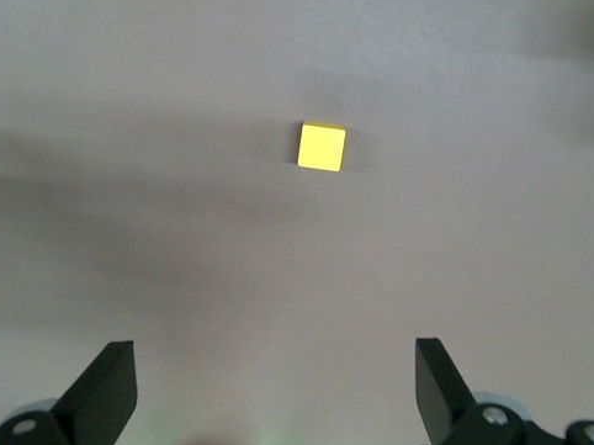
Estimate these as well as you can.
what depth is the block at
No need to be exact.
55 cm.
What's the grasp width for the block? No need to be exact.
5 cm.
